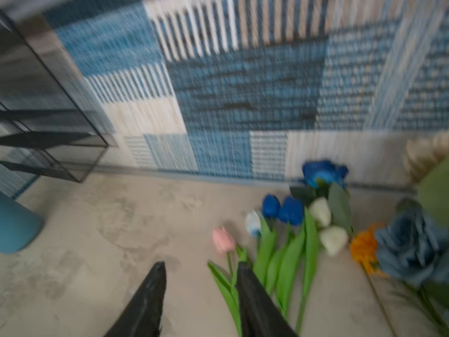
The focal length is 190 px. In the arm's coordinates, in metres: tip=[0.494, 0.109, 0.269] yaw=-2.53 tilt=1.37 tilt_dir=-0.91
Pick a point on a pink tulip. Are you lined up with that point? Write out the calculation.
Pink tulip: pixel (222, 240)
Going straight down, the gripper lands: below the picture
Error right in the picture: about -0.004 m
Error up in the picture: about 0.136 m
Picture right, in the arm's axes = (cos(yaw), sin(yaw)) = (cos(-2.53), sin(-2.53)) = (-0.819, -0.574)
Picture up, in the arm's axes = (-sin(yaw), cos(yaw)) = (0.574, -0.819)
Move = error right * picture right + error up * picture up = -0.004 * (-0.819, -0.574) + 0.136 * (0.574, -0.819) = (0.081, -0.109) m
Target = tip + move = (0.494, 0.109) + (0.081, -0.109) = (0.575, 0.000) m
Distance to move = sqrt(0.081^2 + (-0.109)^2) = 0.136 m
Lined up (within 0.02 m)? 0.136 >= 0.02, so no
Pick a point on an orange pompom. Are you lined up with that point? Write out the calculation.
Orange pompom: pixel (363, 249)
Going straight down, the gripper lands: below the picture
Error right in the picture: about 0.183 m
Error up in the picture: about 0.090 m
Picture right, in the arm's axes = (cos(yaw), sin(yaw)) = (cos(-2.53), sin(-2.53)) = (-0.819, -0.574)
Picture up, in the arm's axes = (-sin(yaw), cos(yaw)) = (0.574, -0.819)
Move = error right * picture right + error up * picture up = 0.183 * (-0.819, -0.574) + 0.090 * (0.574, -0.819) = (-0.098, -0.179) m
Target = tip + move = (0.494, 0.109) + (-0.098, -0.179) = (0.396, -0.070) m
Distance to move = sqrt((-0.098)^2 + (-0.179)^2) = 0.204 m
Lined up (within 0.02 m)? 0.204 >= 0.02, so no
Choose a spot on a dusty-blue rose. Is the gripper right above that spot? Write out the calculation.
Dusty-blue rose: pixel (415, 249)
Going straight down, the gripper lands: below the picture
Error right in the picture: about 0.198 m
Error up in the picture: about 0.059 m
Picture right, in the arm's axes = (cos(yaw), sin(yaw)) = (cos(-2.53), sin(-2.53)) = (-0.819, -0.574)
Picture up, in the arm's axes = (-sin(yaw), cos(yaw)) = (0.574, -0.819)
Move = error right * picture right + error up * picture up = 0.198 * (-0.819, -0.574) + 0.059 * (0.574, -0.819) = (-0.128, -0.162) m
Target = tip + move = (0.494, 0.109) + (-0.128, -0.162) = (0.366, -0.053) m
Distance to move = sqrt((-0.128)^2 + (-0.162)^2) = 0.206 m
Lined up (within 0.02 m)? 0.206 >= 0.02, so no
